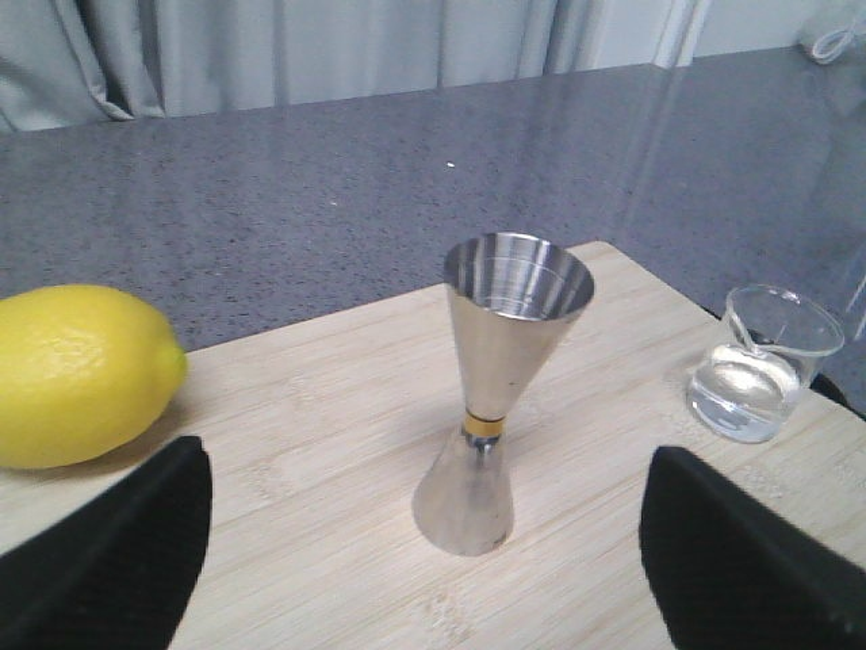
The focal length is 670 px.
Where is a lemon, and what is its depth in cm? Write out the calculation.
Location: (91, 358)
Endpoints: (93, 286), (93, 457)
Size in pixels = 457 - 286 = 171 px
Actual size ≈ 6.2 cm
Depth = focal length · actual size / size in pixels = 670 · 6.2 / 171 = 24.3 cm
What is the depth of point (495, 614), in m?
0.237
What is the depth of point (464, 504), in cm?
25.0
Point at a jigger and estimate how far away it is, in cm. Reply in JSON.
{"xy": [518, 290], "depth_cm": 22.1}
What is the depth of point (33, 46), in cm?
49.2
